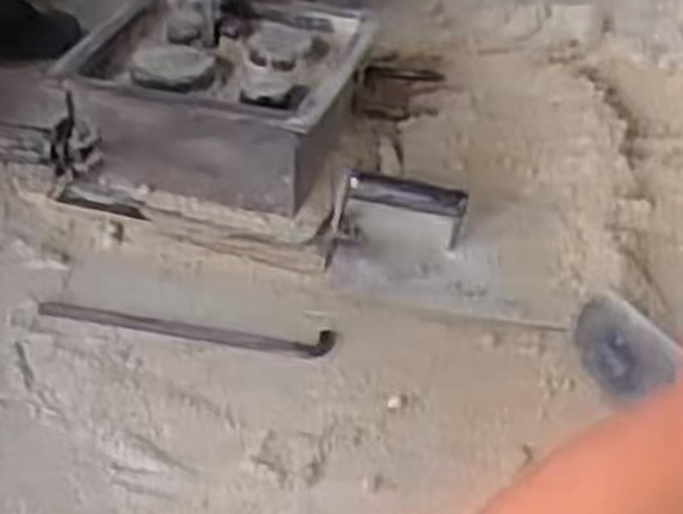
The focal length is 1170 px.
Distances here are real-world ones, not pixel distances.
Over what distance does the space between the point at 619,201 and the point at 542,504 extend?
739 millimetres

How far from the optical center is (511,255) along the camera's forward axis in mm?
991

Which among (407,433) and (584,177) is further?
(584,177)

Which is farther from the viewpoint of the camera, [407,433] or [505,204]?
[505,204]

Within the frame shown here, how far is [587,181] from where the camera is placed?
107.2cm

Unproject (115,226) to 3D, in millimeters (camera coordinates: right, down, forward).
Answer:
(-190, -26, 980)

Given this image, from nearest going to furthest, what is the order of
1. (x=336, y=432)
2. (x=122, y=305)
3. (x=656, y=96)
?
(x=336, y=432) < (x=122, y=305) < (x=656, y=96)

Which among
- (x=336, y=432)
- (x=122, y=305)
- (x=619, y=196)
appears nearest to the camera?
(x=336, y=432)

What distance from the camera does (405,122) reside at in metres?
1.109

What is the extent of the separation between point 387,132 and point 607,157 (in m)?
0.205

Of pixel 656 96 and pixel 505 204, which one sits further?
pixel 656 96

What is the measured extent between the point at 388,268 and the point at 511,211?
0.156 m

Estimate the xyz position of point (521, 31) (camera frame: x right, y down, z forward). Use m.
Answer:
(0.194, -0.244, 1.271)

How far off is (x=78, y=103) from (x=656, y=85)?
59.7 centimetres

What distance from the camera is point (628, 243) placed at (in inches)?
39.44

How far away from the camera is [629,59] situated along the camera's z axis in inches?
48.73

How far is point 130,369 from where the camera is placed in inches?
34.16

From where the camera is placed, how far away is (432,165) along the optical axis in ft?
3.581

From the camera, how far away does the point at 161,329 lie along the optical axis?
902 millimetres

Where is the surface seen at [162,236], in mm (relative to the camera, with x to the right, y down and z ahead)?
(-150, -17, 978)

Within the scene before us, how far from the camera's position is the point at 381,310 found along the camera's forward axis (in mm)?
922

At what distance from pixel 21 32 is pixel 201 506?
0.689 meters

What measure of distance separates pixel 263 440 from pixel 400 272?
0.203m
